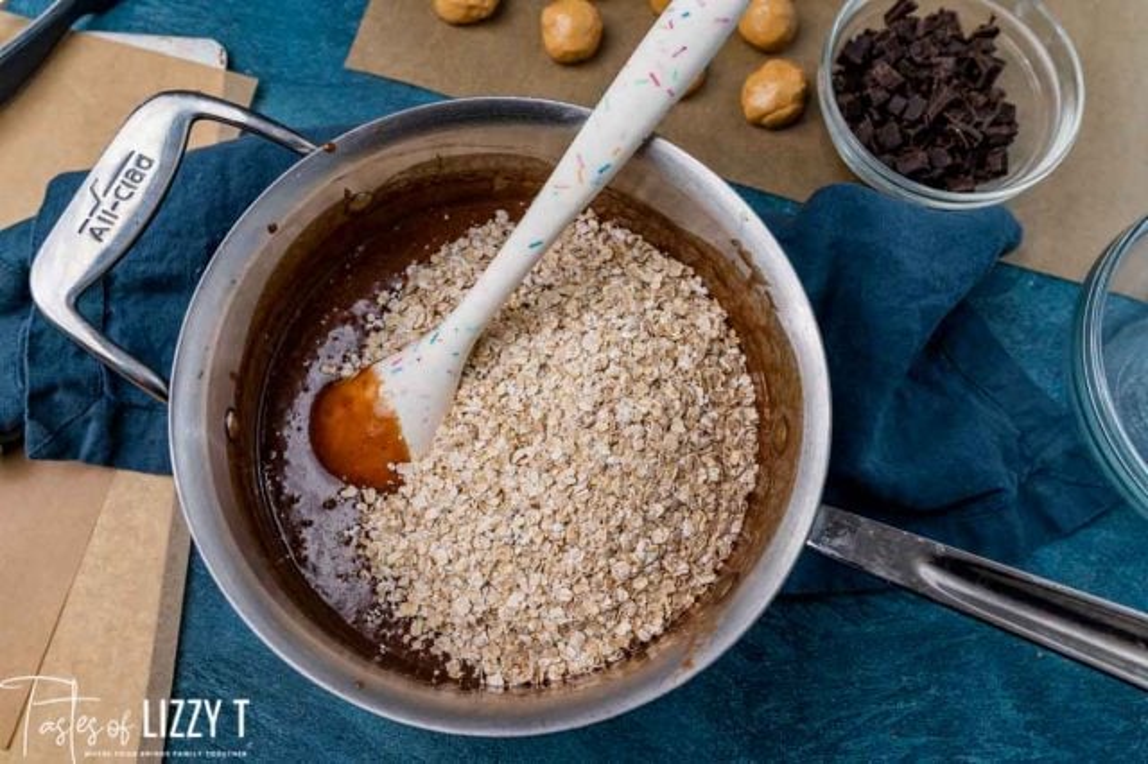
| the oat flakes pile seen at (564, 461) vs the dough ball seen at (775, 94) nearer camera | the oat flakes pile |
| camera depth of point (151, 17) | 67.4cm |
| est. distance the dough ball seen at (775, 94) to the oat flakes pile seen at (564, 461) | 19.2cm |
